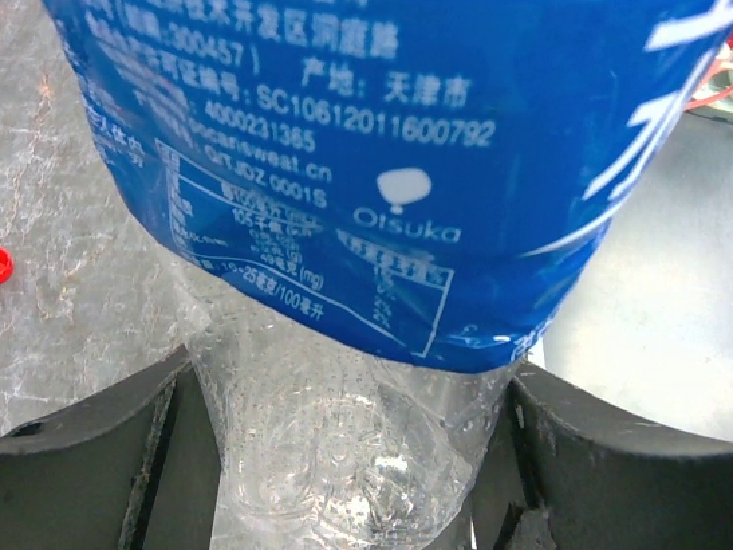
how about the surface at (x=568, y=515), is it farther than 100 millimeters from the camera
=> No.
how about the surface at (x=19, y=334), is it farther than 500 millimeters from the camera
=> No.
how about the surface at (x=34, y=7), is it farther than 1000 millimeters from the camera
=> No.
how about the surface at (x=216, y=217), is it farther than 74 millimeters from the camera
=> No.
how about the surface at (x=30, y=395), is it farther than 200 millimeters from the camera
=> Yes.
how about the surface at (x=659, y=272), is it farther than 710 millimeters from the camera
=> No.
